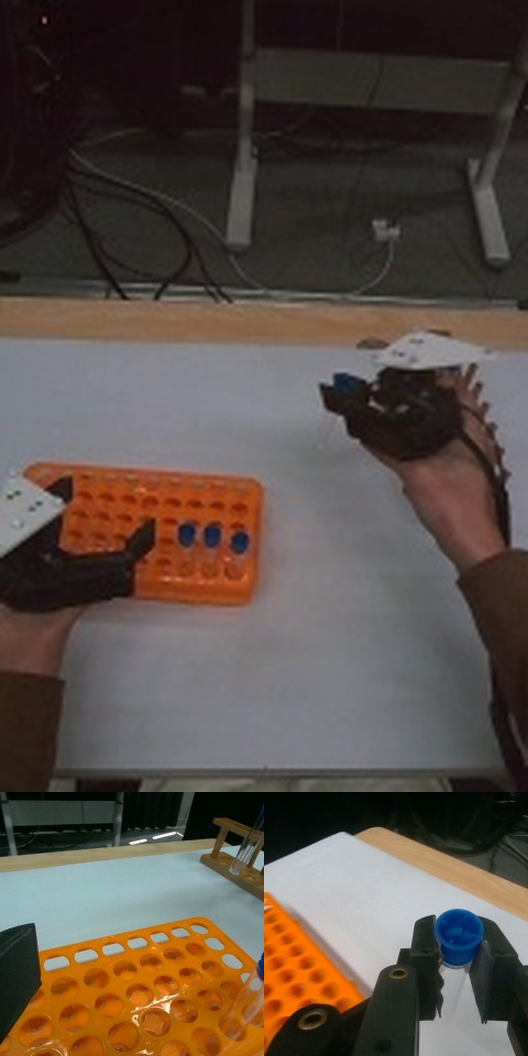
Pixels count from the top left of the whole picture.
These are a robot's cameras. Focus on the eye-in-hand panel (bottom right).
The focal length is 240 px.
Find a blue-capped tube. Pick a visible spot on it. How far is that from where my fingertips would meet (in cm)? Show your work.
Where the fingertips would meet: pixel (448, 937), depth ≈ 11.2 cm
Blue-capped tube: pixel (459, 936), depth ≈ 9.9 cm
Forward = object depth − fingertip depth = 9.9 − 11.2 = -1.3 cm
Right of the fingertips ≈ 0.3 cm
Down from the fingertips ≈ -0.1 cm
Straight-line distance = √(forward² + right² + down²) = √((-1.3)² + 0.3² + (-0.1)²) = 1.3 cm
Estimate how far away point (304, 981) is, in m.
0.225
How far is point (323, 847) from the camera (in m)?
0.495
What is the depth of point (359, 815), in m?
1.374
